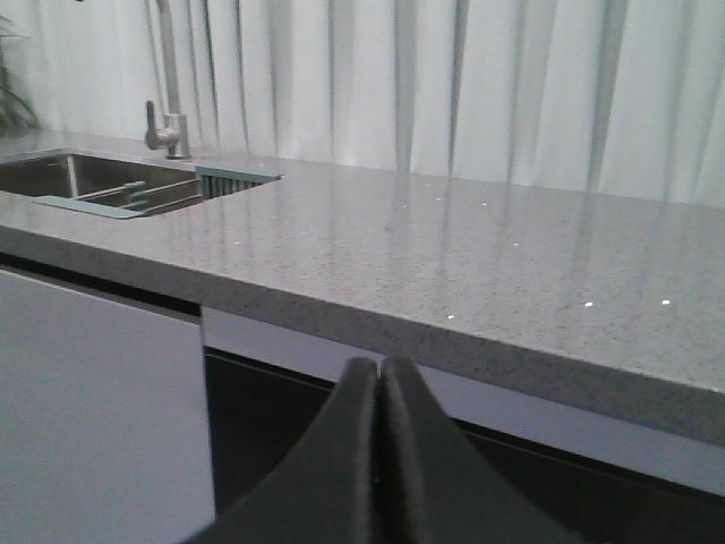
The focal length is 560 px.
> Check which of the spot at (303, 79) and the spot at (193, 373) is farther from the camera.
The spot at (303, 79)
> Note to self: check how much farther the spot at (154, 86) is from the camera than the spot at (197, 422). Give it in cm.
71.2 cm
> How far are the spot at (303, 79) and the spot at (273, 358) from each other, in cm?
77.8 cm
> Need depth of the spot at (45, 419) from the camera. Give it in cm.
80.0 cm
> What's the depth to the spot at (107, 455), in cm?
75.8 cm
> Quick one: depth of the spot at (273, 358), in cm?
58.5 cm
